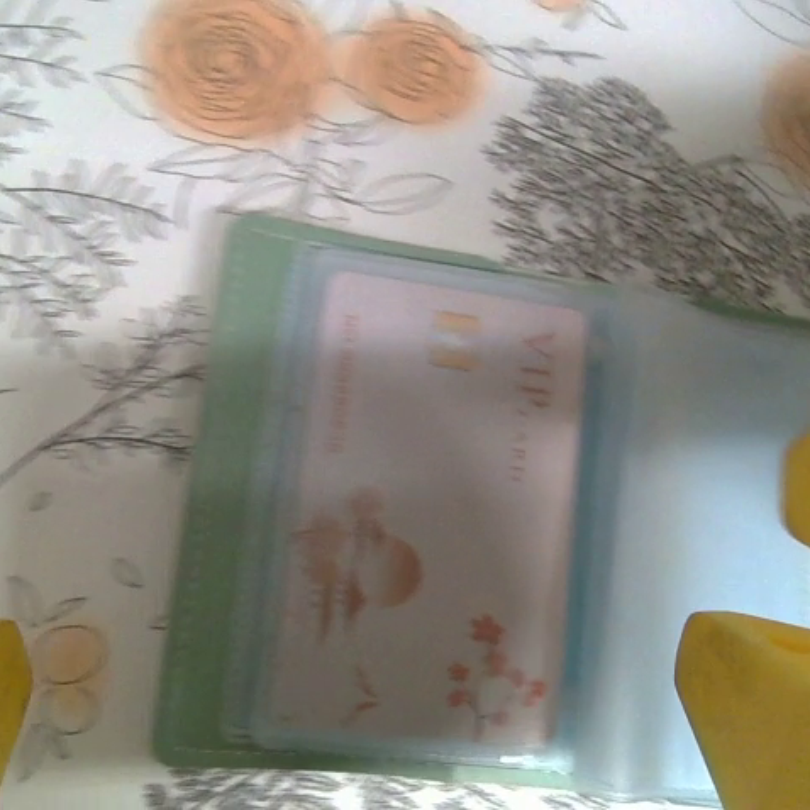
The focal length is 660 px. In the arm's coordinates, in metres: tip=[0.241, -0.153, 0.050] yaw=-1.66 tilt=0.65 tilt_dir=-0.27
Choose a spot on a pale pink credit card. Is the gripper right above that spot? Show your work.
Pale pink credit card: pixel (431, 531)
Spot straight below the gripper: (328, 612)
Error right in the image ≈ 0.021 m
Error up in the image ≈ 0.016 m
Image right, in the arm's axes = (cos(yaw), sin(yaw)) = (cos(-1.66), sin(-1.66)) = (-0.089, -0.996)
Image up, in the arm's axes = (-sin(yaw), cos(yaw)) = (0.996, -0.089)
Move = error right × image right + error up × image up = 0.021 × (-0.089, -0.996) + 0.016 × (0.996, -0.089) = (0.014, -0.022) m
New position = tip + move = (0.241, -0.153) + (0.014, -0.022) = (0.255, -0.175) m
Distance to move = √(0.014² + (-0.022)²) = 0.026 m
Lined up (within 0.02 m)? 0.026 ≥ 0.02, so no
